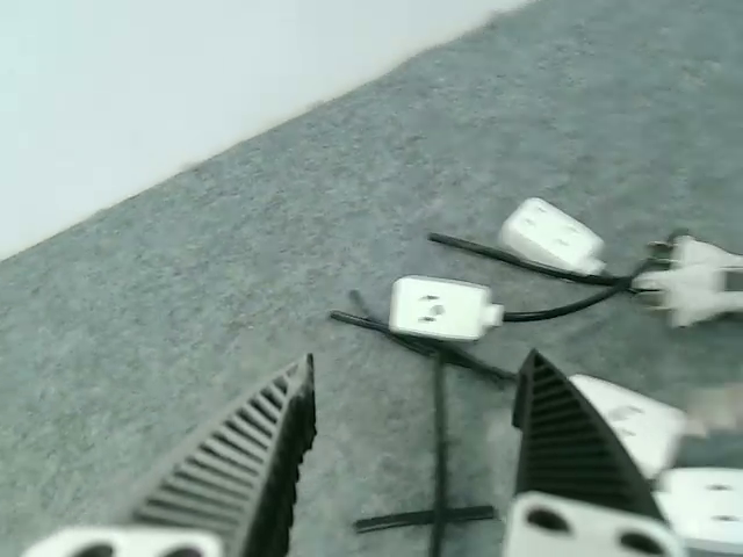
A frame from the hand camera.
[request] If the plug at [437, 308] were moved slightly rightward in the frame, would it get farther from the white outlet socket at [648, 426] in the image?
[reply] no
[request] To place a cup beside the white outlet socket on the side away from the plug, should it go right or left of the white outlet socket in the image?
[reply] right
